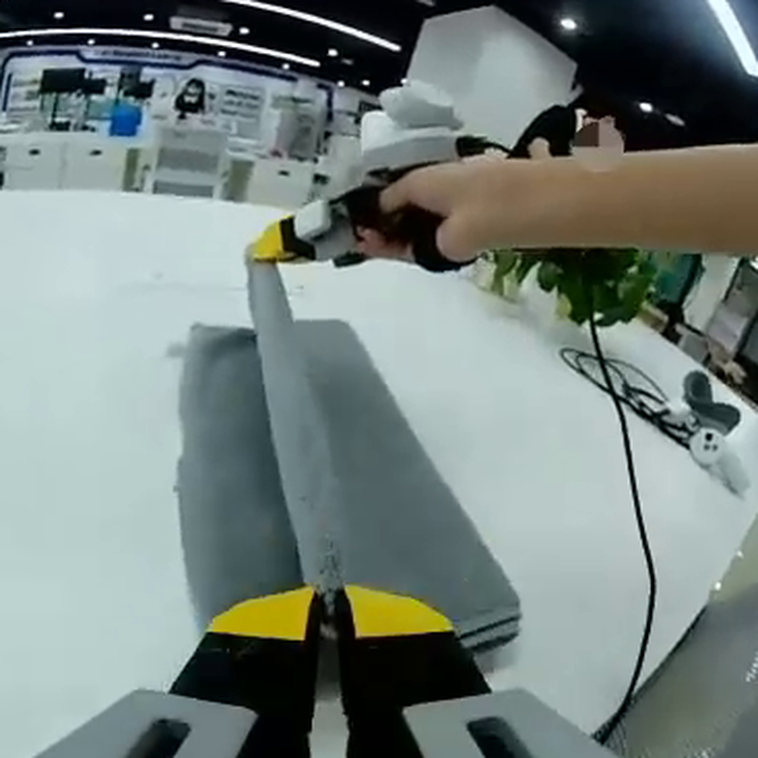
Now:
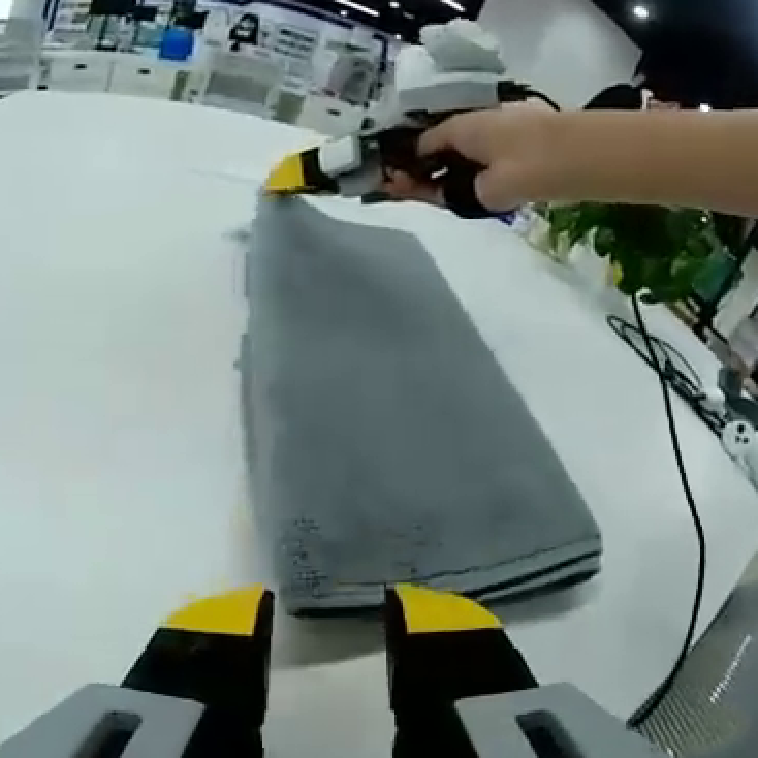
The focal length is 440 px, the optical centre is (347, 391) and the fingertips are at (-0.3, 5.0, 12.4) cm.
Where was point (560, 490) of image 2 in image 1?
[480, 563]
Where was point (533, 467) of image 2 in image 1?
[455, 544]
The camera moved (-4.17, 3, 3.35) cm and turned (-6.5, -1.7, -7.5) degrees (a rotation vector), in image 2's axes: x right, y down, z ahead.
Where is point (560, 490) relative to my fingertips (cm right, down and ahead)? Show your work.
In image 1: (480, 563)
Lens distortion: too large to triangulate
Depth ≈ 21.5 cm
Right of the camera ≈ 11.6 cm
Down from the camera ≈ 5.4 cm
From the fingertips = (right, down, depth) − fingertips = (11.6, 5.4, 21.5) − (-0.3, 5.0, 12.4) = (11.9, 0.4, 9.1) cm
Is that point where the fingertips would close? no
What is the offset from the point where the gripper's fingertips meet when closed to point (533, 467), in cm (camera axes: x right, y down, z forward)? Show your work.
In image 1: (455, 544)
Lens distortion: too large to triangulate
Depth ≈ 22.3 cm
Right of the camera ≈ 10.2 cm
Down from the camera ≈ 4.2 cm
From the fingertips = (right, down, depth) − fingertips = (10.2, 4.2, 22.3) − (-0.3, 5.0, 12.4) = (10.5, -0.8, 9.9) cm
Is that point where the fingertips would close? no
